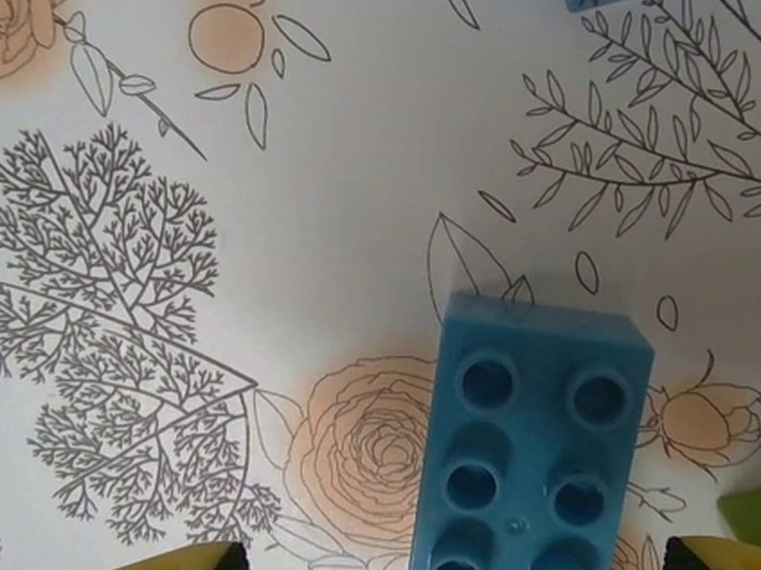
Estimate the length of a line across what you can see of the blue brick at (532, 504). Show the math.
True span ≈ 3.1 cm
Edge pixels: (420, 487), (619, 518)
Span in pixels = √((619 - 420)² + (518 - 487)²) = 201 px
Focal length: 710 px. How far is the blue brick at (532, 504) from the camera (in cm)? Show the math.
Depth = focal length × true span / span in pixels = 710 × 3.1 / 201 = 11.0 cm
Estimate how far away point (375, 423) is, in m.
0.128
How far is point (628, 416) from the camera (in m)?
0.104
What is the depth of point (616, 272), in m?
0.119
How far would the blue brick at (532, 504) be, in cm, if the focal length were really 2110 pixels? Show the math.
Depth = focal length × true span / span in pixels = 2110 × 3.1 / 201 = 32.5 cm
